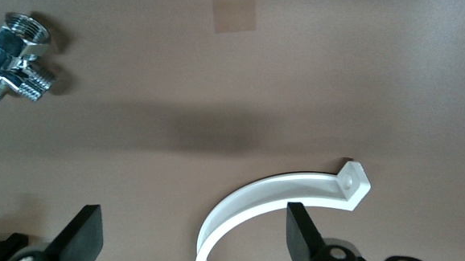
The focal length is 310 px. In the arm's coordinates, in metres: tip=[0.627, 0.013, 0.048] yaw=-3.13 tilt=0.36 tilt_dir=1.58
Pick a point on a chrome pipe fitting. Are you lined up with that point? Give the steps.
Chrome pipe fitting: pixel (8, 67)
Spot straight below the gripper: (200, 146)
Error right in the image: about -0.103 m
Error up in the image: about 0.067 m
Image right, in the arm's axes = (cos(yaw), sin(yaw)) = (cos(-3.13), sin(-3.13)) = (-1.000, -0.012)
Image up, in the arm's axes = (-sin(yaw), cos(yaw)) = (0.012, -1.000)
Move = error right * image right + error up * image up = -0.103 * (-1.000, -0.012) + 0.067 * (0.012, -1.000) = (0.104, -0.066) m
New position = tip + move = (0.627, 0.013) + (0.104, -0.066) = (0.731, -0.053) m
Distance to move = sqrt(0.104^2 + (-0.066)^2) = 0.123 m
Lined up (within 0.02 m)? 0.123 >= 0.02, so no
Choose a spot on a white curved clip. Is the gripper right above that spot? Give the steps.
White curved clip: pixel (343, 190)
Spot straight below the gripper: (200, 146)
Error right in the image: about 0.098 m
Error up in the image: about -0.028 m
Image right, in the arm's axes = (cos(yaw), sin(yaw)) = (cos(-3.13), sin(-3.13)) = (-1.000, -0.012)
Image up, in the arm's axes = (-sin(yaw), cos(yaw)) = (0.012, -1.000)
Move = error right * image right + error up * image up = 0.098 * (-1.000, -0.012) + (-0.028) * (0.012, -1.000) = (-0.098, 0.027) m
New position = tip + move = (0.627, 0.013) + (-0.098, 0.027) = (0.529, 0.040) m
Distance to move = sqrt((-0.098)^2 + 0.027^2) = 0.102 m
Lined up (within 0.02 m)? 0.102 >= 0.02, so no
